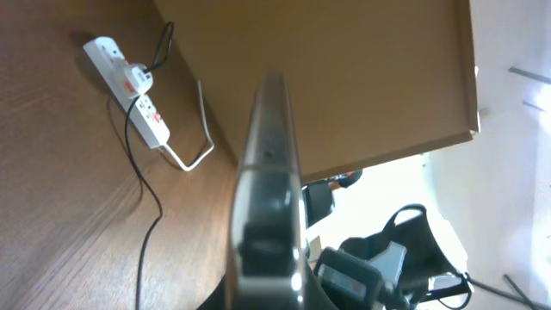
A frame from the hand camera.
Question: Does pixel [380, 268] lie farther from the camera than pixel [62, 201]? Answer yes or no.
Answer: no

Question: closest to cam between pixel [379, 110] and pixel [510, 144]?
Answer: pixel [379, 110]

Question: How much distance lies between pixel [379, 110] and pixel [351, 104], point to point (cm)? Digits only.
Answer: 9.0

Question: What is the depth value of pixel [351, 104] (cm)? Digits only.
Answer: 88.7

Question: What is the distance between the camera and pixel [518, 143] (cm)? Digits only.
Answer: 268.1

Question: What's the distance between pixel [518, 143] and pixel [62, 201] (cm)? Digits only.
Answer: 351.8

